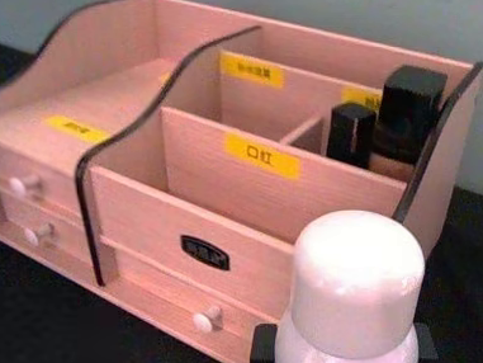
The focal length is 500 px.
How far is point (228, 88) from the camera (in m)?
0.348
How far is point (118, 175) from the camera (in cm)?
26.4
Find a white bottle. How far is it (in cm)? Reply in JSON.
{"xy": [347, 356], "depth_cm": 12.7}
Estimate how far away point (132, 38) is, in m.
0.406
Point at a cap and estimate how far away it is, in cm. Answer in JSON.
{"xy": [359, 264], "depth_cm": 11.9}
